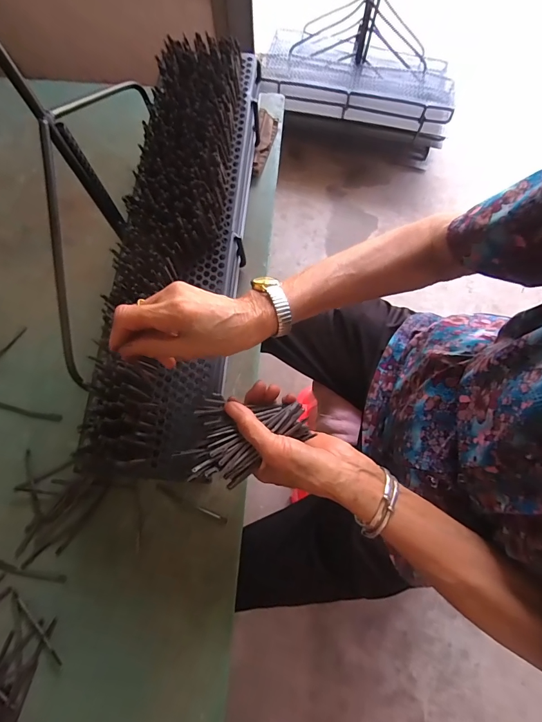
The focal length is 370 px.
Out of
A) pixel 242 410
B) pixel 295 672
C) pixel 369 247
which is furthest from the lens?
pixel 295 672

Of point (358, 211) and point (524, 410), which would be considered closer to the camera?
point (524, 410)

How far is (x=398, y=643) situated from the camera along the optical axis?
0.940m

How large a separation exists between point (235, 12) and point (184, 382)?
1419 mm

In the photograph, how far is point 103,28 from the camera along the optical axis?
1.229 m

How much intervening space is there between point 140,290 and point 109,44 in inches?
55.25

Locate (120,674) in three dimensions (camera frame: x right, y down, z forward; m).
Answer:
(-0.169, 0.350, 0.410)

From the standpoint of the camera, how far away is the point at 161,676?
409 mm

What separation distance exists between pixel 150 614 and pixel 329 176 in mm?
1431

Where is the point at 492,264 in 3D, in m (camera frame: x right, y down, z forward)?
(0.200, -0.088, 0.332)

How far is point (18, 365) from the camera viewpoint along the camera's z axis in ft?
1.660

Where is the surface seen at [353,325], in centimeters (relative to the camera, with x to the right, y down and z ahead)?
(12.8, -5.6, 57.0)

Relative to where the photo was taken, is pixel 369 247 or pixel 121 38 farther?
pixel 121 38

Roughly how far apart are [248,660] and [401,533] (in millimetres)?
844

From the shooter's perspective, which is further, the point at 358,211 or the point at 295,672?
the point at 358,211

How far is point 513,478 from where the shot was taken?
29.0 centimetres

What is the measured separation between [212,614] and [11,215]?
625 mm

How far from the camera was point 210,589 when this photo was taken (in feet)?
1.417

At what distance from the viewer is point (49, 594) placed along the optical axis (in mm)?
432

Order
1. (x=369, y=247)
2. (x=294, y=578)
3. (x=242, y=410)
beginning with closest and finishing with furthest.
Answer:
(x=242, y=410) → (x=369, y=247) → (x=294, y=578)

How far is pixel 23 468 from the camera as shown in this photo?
1.550 ft

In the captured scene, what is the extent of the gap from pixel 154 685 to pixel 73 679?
0.295ft

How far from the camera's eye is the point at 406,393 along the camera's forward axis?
1.530ft
